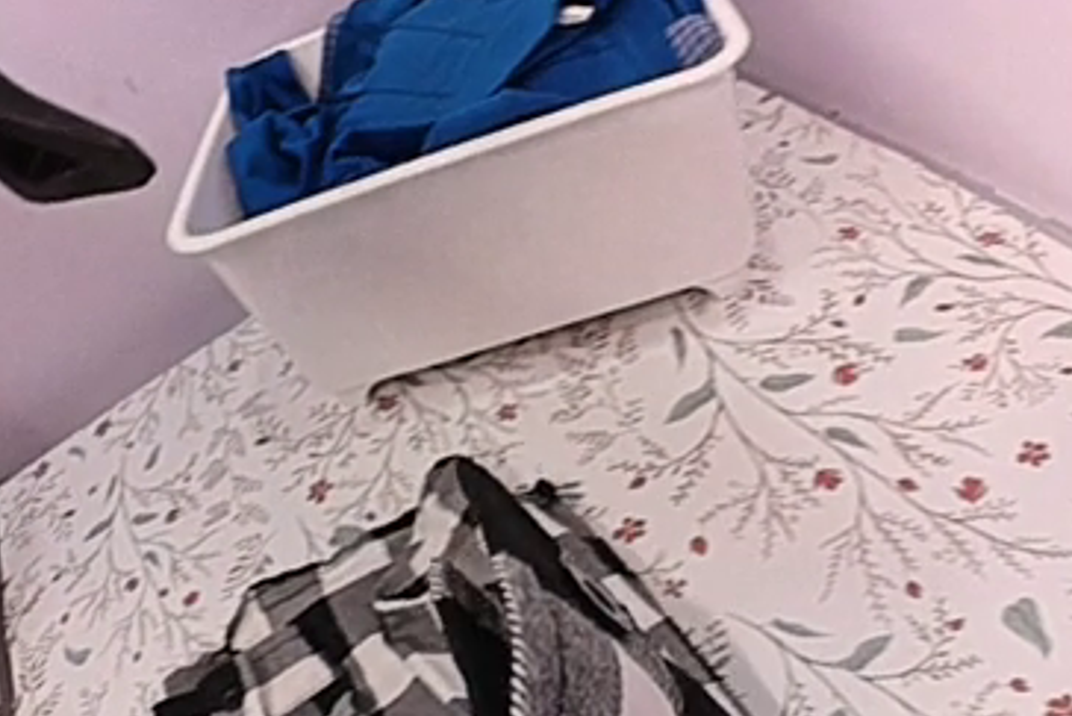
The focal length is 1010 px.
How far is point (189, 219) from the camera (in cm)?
56.5
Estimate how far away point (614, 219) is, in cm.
54.3
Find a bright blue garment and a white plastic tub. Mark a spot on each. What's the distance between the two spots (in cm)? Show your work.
Bright blue garment: at (457, 16), depth ≈ 58.6 cm
White plastic tub: at (502, 231), depth ≈ 54.5 cm
Offset in the image plane ≈ 15.3 cm
Depth offset = 58.6 − 54.5 = 4.1 cm
Total distance = √(offset in the image plane² + depth offset²) = √(15.3² + 4.1²) = 15.8 cm
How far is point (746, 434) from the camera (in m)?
0.53
